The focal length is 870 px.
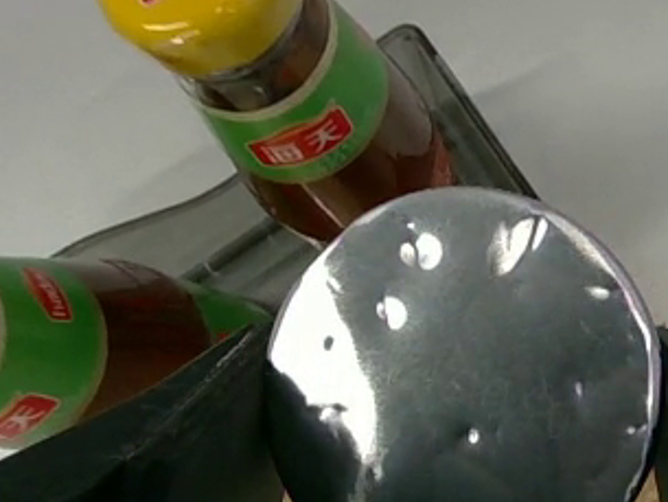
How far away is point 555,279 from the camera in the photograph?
4.83 inches

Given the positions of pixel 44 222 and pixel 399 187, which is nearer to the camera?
pixel 399 187

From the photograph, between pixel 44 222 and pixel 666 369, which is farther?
pixel 44 222

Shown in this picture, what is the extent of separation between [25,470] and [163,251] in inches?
8.16

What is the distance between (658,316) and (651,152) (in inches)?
2.37

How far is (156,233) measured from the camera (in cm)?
29.2

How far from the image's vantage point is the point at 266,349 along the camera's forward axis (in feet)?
0.438

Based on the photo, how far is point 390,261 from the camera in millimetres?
129

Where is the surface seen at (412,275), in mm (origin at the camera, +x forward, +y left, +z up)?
(128, -12, -4)

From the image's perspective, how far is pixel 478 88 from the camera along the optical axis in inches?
12.68

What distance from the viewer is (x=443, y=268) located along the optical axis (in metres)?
0.127

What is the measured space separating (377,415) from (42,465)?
0.048 metres

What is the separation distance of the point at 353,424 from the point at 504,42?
0.232 meters

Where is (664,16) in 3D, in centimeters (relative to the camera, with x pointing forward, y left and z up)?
(30.9, -12.4, 8.9)

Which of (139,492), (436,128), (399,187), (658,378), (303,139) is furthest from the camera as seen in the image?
(436,128)

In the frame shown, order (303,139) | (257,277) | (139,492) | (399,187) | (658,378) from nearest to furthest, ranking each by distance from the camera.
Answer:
(139,492) < (658,378) < (303,139) < (399,187) < (257,277)

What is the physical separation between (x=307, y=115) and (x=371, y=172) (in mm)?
34

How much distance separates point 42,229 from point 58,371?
0.183 metres

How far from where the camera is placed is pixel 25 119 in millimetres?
368

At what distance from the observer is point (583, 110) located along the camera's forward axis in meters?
0.310

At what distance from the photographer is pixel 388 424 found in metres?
0.124

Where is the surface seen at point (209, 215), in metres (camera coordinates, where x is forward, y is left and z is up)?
(0.301, 0.041, 0.012)

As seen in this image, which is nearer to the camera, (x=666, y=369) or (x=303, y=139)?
(x=666, y=369)
